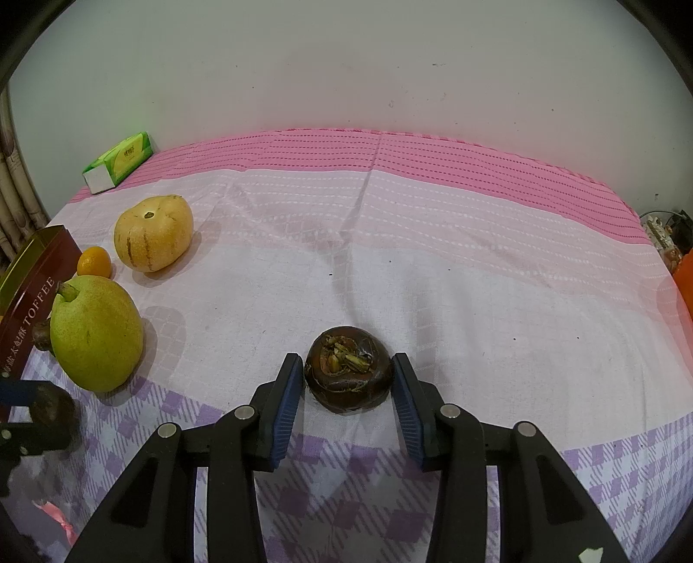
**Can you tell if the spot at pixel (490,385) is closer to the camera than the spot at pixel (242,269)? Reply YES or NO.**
YES.

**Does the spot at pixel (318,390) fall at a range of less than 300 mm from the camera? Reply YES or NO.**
YES.

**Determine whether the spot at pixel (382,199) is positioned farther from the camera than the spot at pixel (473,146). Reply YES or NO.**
NO.

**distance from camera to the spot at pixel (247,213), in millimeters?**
About 211 mm.

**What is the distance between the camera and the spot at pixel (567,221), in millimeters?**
About 219 mm.

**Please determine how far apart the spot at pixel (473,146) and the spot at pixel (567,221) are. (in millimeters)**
About 174 mm.

